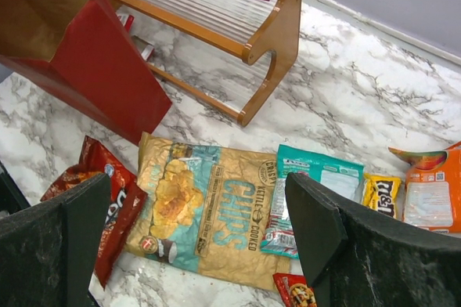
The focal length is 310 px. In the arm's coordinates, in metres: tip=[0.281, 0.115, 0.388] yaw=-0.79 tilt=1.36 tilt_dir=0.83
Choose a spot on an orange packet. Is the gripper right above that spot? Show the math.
Orange packet: pixel (432, 207)
Where the gripper would land: (253, 259)
Gap right in the image ~ 0.256 m
Gap up in the image ~ 0.056 m
Image right, in the arm's axes = (cos(yaw), sin(yaw)) = (cos(-0.79), sin(-0.79)) = (0.704, -0.710)
Image up, in the arm's axes = (-sin(yaw), cos(yaw)) = (0.710, 0.704)
Move = gap right * image right + gap up * image up = 0.256 * (0.704, -0.710) + 0.056 * (0.710, 0.704) = (0.220, -0.142) m
New position = tip + move = (0.281, 0.115) + (0.220, -0.142) = (0.501, -0.027) m
Length of the move = sqrt(0.220**2 + (-0.142)**2) = 0.262 m
Lined up (within 0.02 m)? 0.262 >= 0.02, so no
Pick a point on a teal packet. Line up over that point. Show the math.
Teal packet: pixel (341, 175)
Where the gripper would land: (253, 259)
Gap right in the image ~ 0.147 m
Gap up in the image ~ 0.113 m
Image right, in the arm's axes = (cos(yaw), sin(yaw)) = (cos(-0.79), sin(-0.79)) = (0.704, -0.710)
Image up, in the arm's axes = (-sin(yaw), cos(yaw)) = (0.710, 0.704)
Move = gap right * image right + gap up * image up = 0.147 * (0.704, -0.710) + 0.113 * (0.710, 0.704) = (0.184, -0.025) m
New position = tip + move = (0.281, 0.115) + (0.184, -0.025) = (0.465, 0.090) m
Length of the move = sqrt(0.184**2 + (-0.025)**2) = 0.186 m
Lined up before the move (within 0.02 m)? 0.186 >= 0.02, so no
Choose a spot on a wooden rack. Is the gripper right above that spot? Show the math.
Wooden rack: pixel (275, 34)
Where the gripper would land: (253, 259)
Gap right in the image ~ 0.068 m
Gap up in the image ~ 0.309 m
Image right, in the arm's axes = (cos(yaw), sin(yaw)) = (cos(-0.79), sin(-0.79)) = (0.704, -0.710)
Image up, in the arm's axes = (-sin(yaw), cos(yaw)) = (0.710, 0.704)
Move = gap right * image right + gap up * image up = 0.068 * (0.704, -0.710) + 0.309 * (0.710, 0.704) = (0.267, 0.169) m
New position = tip + move = (0.281, 0.115) + (0.267, 0.169) = (0.548, 0.284) m
Length of the move = sqrt(0.267**2 + 0.169**2) = 0.316 m
Lined up (within 0.02 m)? 0.316 >= 0.02, so no
